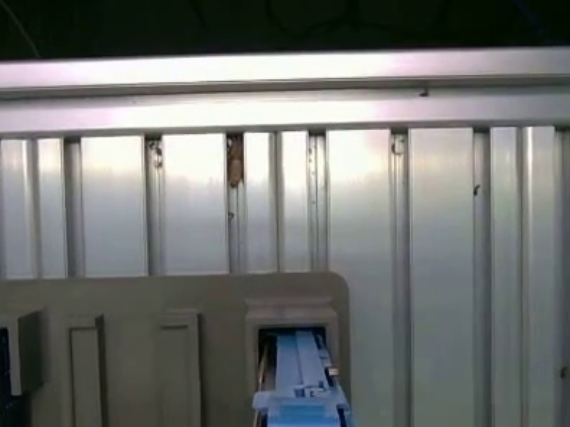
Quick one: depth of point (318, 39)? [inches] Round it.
44
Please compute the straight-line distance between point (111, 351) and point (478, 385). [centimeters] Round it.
18
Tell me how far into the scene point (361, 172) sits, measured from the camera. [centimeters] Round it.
28
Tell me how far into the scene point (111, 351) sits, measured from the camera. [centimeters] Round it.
27
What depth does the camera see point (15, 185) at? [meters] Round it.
0.28
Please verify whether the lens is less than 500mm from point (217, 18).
No.
